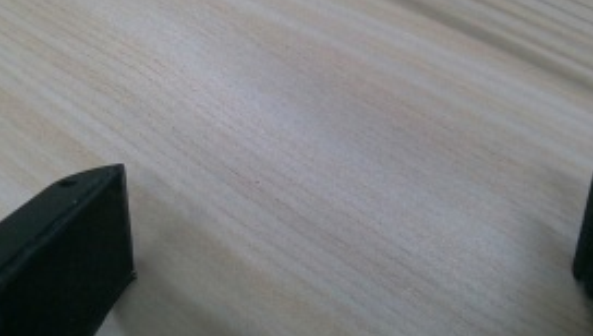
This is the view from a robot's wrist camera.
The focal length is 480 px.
Of the spot at 134,186 and the spot at 166,16, the lower depth value goes to the spot at 134,186.
From the lens, the spot at 249,1 is about 5.2 inches away.
The spot at 310,18 sits 5.0 inches from the camera.
The spot at 177,46 appears at a camera distance of 4.9 inches.
